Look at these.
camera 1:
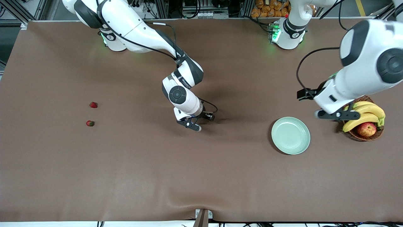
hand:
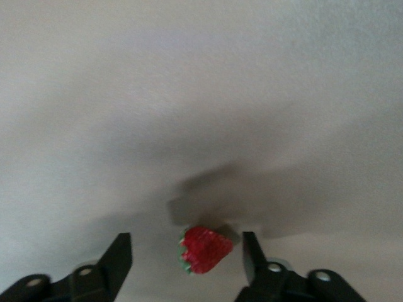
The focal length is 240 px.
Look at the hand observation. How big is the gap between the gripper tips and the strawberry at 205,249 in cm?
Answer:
About 1.4 cm from the strawberry at 205,249.
